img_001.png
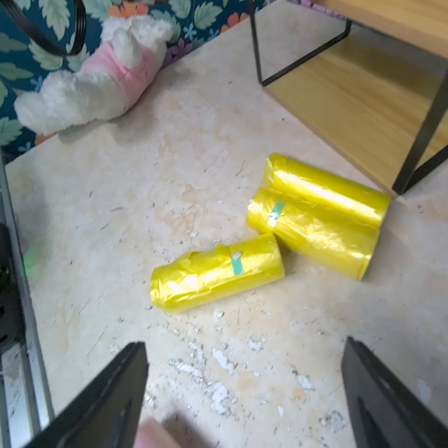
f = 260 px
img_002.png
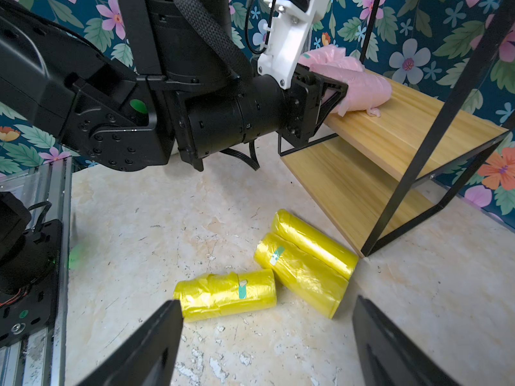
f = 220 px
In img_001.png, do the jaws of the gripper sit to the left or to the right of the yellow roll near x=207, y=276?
Right
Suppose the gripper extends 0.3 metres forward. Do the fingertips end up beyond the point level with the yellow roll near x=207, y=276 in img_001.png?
Yes
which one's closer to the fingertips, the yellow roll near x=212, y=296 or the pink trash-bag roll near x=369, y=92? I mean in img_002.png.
The yellow roll
